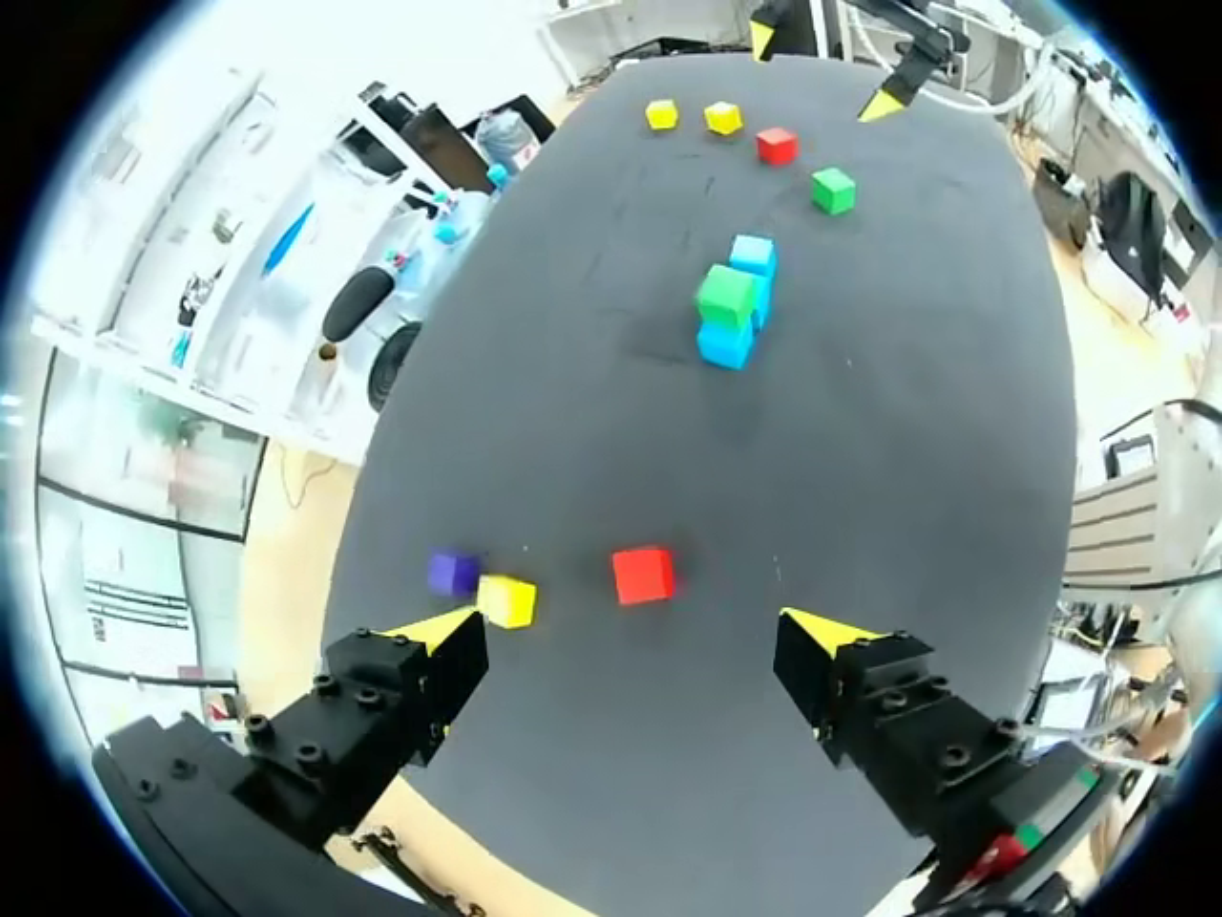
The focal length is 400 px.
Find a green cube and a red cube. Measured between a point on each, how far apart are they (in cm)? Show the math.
Green cube: at (728, 291), depth ≈ 23.1 cm
Red cube: at (642, 568), depth ≈ 24.0 cm
Offset across the image ≈ 18.1 cm
Depth offset = 24.0 - 23.1 = 0.9 cm
Total distance = sqrt(offset across the image^2 + depth offset^2) = sqrt(18.1^2 + 0.9^2) = 18.1 cm
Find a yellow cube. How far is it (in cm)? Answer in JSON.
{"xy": [506, 600], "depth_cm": 26.7}
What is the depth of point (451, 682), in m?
0.083
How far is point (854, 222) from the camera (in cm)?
27.2
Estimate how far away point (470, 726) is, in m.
0.283
